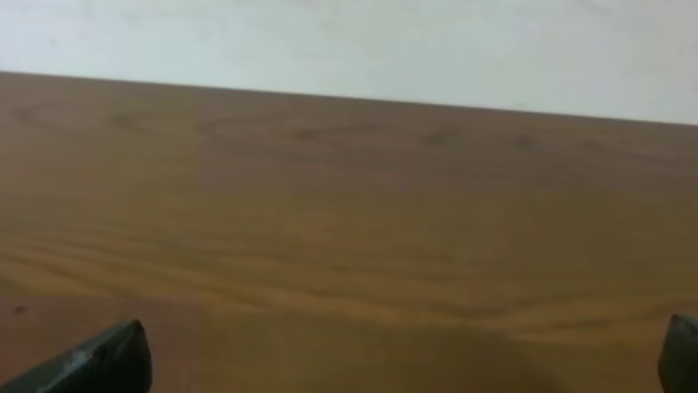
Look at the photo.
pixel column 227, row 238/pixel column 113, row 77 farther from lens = Pixel column 113, row 77
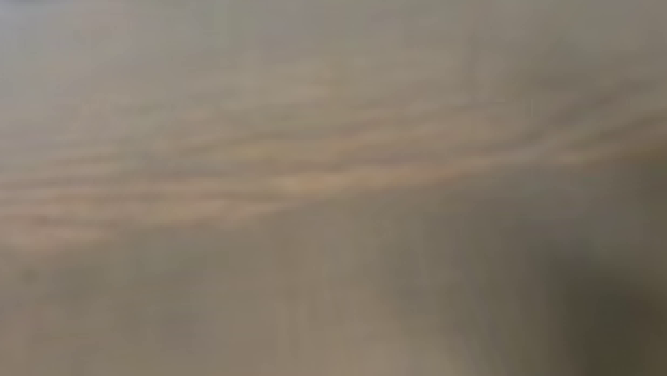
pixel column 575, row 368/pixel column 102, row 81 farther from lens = Pixel column 102, row 81
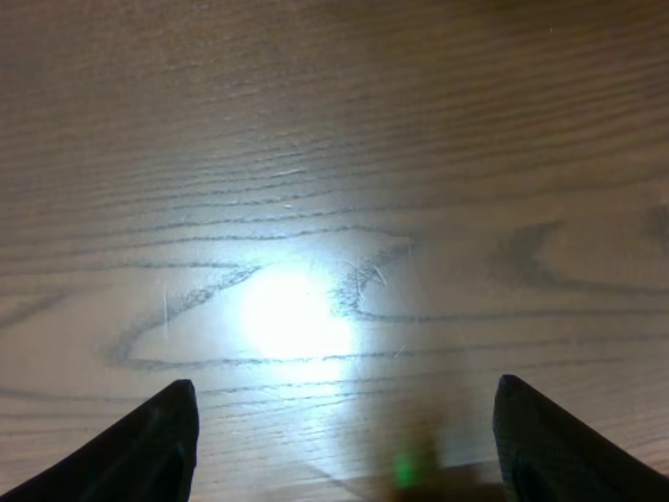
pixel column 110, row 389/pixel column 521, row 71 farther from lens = Pixel column 110, row 389
